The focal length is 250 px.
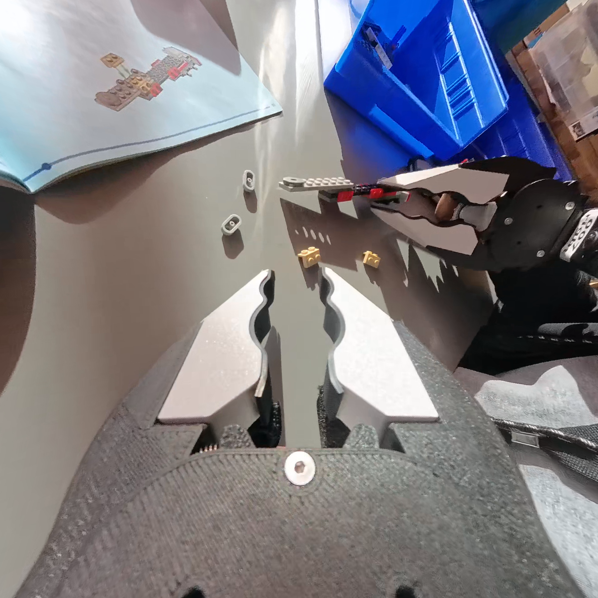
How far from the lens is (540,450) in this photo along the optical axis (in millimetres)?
186

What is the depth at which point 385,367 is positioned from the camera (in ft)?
0.250

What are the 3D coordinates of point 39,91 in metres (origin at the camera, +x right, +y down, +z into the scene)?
(-0.124, -0.099, 0.120)

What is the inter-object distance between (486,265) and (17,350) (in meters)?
0.318

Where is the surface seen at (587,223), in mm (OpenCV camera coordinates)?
(217, -57, 188)

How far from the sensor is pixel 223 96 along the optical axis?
189mm

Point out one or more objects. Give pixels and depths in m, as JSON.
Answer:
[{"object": "table", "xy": [129, 307], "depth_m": 0.118}, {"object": "half-built model", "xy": [335, 194], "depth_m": 0.209}, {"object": "blue plastic bin", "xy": [420, 81], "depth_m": 0.398}, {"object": "glossy open booklet", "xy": [113, 97], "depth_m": 0.140}]

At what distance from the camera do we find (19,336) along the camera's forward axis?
96 millimetres

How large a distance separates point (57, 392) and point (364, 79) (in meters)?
0.342

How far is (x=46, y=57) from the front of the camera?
12.6 centimetres

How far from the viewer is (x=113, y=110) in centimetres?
13.8

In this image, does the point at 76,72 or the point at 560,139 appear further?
the point at 560,139

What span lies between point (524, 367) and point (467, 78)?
378mm

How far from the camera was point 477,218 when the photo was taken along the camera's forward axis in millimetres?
243

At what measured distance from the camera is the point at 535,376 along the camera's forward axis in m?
0.247

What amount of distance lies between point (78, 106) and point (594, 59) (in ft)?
6.311

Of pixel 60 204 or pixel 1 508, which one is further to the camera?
pixel 60 204

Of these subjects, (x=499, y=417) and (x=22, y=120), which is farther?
(x=499, y=417)
